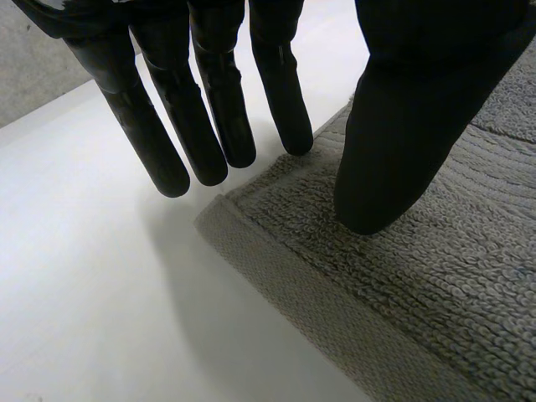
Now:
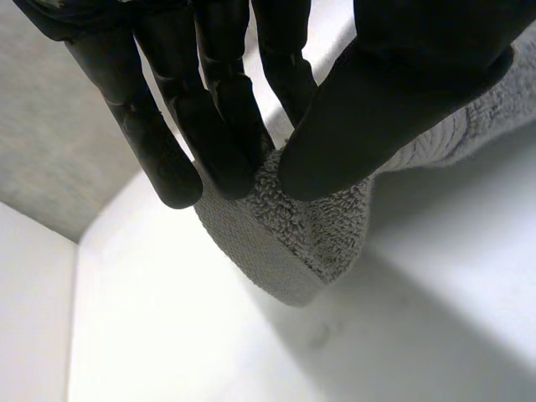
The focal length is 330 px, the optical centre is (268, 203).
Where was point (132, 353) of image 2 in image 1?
out of view
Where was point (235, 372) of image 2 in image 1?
out of view
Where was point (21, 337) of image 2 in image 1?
out of view
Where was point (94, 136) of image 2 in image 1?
out of view
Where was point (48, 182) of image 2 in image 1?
out of view
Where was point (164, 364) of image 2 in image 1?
out of view
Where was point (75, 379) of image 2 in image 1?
out of view
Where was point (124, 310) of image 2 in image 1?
out of view
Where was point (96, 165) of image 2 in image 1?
out of view
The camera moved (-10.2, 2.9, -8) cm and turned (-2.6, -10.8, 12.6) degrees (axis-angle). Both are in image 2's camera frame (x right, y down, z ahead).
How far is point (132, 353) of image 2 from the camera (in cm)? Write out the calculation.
Match in image 1: out of view, so can't triangulate
Estimated depth ≈ 33.3 cm
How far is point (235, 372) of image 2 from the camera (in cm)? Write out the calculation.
Match in image 1: out of view, so can't triangulate
Estimated depth ≈ 25.2 cm
